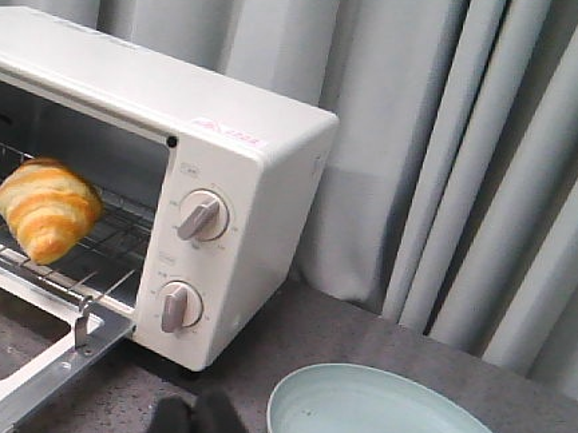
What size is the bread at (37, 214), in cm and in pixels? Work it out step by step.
Physical size ~ 7.2 cm
Opposite edges: (14, 236), (78, 176)
Apparent size = sqrt((78 - 14)**2 + (236 - 176)**2) = 88 px
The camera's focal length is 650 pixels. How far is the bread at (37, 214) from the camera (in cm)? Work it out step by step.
Distance from the camera = focal length * physical size / apparent size = 650 * 7.2 / 88 = 53.2 cm
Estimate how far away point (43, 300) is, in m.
0.525
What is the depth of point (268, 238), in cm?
51.7
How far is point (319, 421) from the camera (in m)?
0.527
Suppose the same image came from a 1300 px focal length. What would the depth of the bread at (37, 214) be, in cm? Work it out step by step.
Distance from the camera = focal length * physical size / apparent size = 1300 * 7.2 / 88 = 106.4 cm
